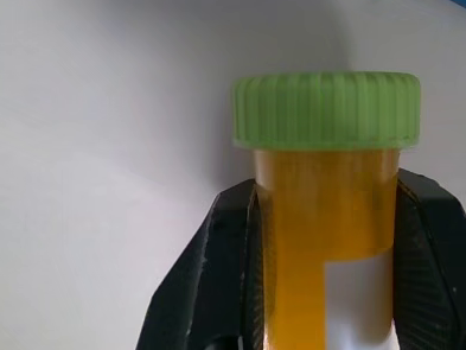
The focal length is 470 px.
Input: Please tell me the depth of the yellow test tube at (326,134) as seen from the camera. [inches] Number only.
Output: 3.0
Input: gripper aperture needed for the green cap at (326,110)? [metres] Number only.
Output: 0.012
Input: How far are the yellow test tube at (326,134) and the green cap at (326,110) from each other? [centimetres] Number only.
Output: 0.4
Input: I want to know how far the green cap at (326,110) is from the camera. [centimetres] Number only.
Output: 7.5
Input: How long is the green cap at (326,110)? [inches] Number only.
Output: 1.3
